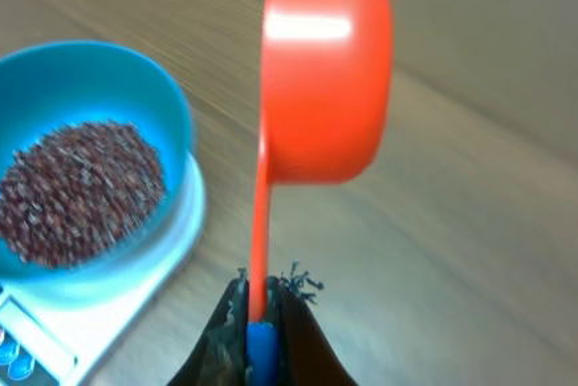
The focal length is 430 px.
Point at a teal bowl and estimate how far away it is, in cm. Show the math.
Pixel: (62, 82)
Edge pixels: (27, 49), (62, 276)
Apparent span = √((62 − 27)² + (276 − 49)²) = 230 px
True span ≈ 15.4 cm
Depth = focal length × true span ÷ apparent span = 430 × 15.4 ÷ 230 = 28.8 cm
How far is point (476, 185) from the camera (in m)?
0.375
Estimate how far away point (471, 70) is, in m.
0.396
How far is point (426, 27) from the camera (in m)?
0.394
